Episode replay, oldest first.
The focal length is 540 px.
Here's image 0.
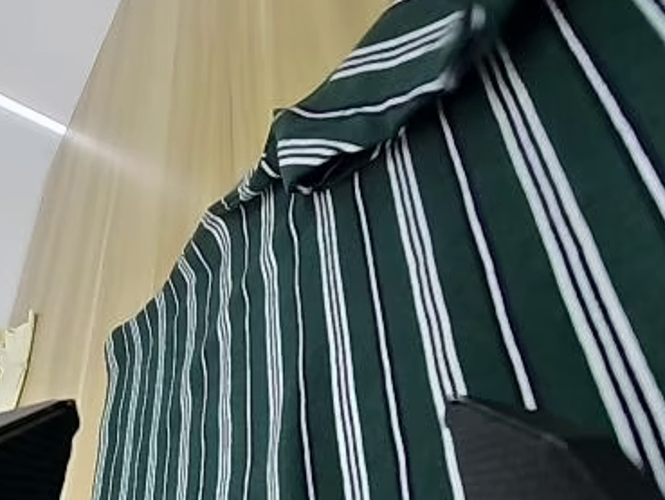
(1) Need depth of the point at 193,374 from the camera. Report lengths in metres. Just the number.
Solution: 0.263
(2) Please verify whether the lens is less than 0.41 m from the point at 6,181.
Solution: no
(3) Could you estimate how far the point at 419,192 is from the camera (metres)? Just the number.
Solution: 0.183
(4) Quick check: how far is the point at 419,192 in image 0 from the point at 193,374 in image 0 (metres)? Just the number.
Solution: 0.148
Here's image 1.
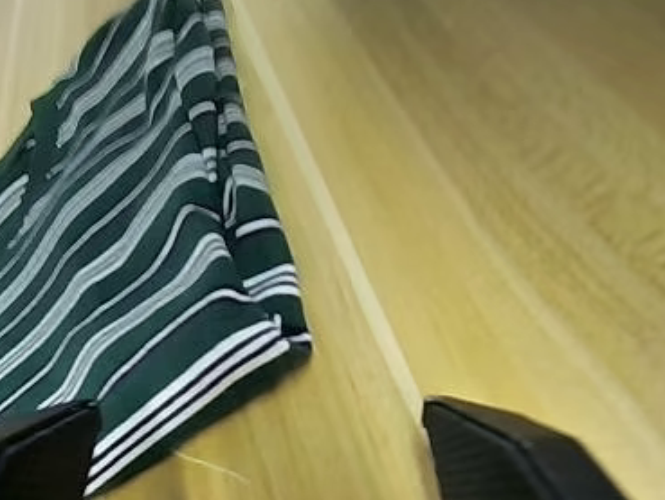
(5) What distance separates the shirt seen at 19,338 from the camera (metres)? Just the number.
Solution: 0.187
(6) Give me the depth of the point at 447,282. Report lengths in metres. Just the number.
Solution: 0.132
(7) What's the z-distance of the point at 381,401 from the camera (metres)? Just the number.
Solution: 0.122
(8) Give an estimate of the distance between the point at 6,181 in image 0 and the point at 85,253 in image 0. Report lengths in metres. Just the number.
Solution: 0.435
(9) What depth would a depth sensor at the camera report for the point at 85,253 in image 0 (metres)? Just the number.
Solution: 0.533
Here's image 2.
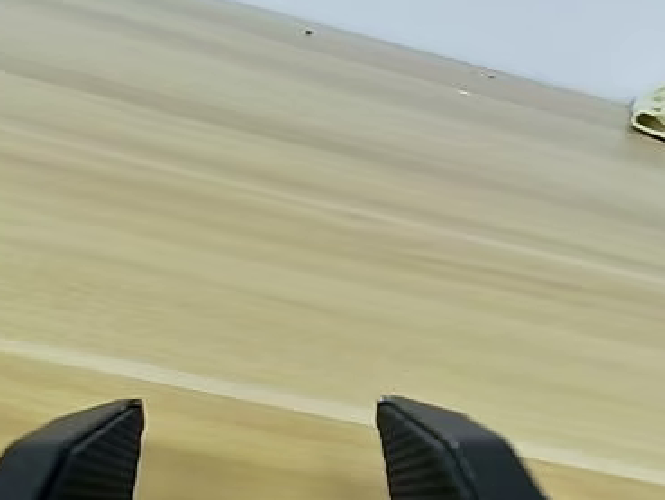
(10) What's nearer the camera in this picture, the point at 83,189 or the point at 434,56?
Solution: point at 83,189
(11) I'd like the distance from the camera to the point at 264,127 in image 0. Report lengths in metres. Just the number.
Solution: 0.301
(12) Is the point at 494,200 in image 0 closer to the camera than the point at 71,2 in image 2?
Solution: yes
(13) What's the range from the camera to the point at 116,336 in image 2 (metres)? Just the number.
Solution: 0.141
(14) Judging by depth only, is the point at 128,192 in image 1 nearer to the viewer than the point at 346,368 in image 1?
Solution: no
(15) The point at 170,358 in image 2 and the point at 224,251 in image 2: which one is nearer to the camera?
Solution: point at 170,358 in image 2
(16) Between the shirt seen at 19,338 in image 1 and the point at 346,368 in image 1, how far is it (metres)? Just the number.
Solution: 0.133
